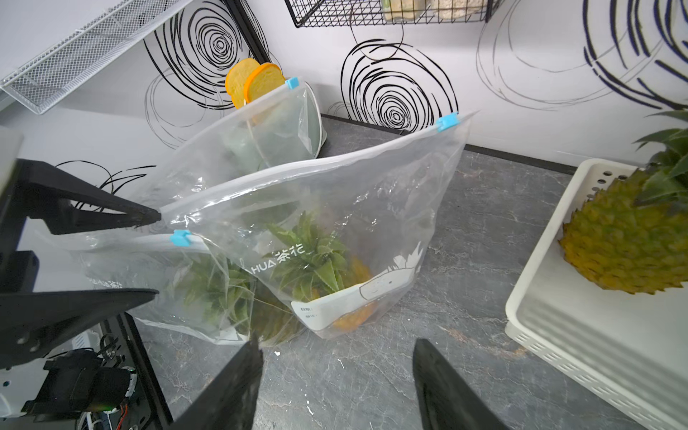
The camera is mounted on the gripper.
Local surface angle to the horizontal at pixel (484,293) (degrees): 0
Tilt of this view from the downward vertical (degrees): 38
